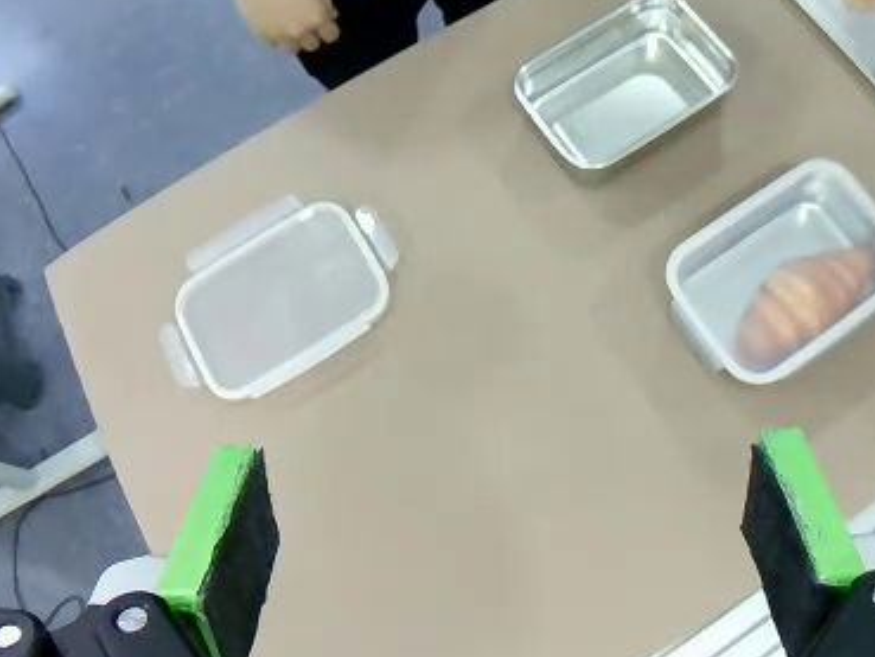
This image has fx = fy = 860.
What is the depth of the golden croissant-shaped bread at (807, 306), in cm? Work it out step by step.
Physical size: about 6.5 cm
Opposite edges: (778, 266), (824, 330)
Size in the image = sqrt((824 - 778)^2 + (330 - 266)^2) = 79 px
Depth = focal length * physical size / size in the image = 860 * 6.5 / 79 = 70.8 cm
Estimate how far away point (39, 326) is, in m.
1.755
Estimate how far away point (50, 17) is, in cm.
208.4
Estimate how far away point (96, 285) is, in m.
0.775
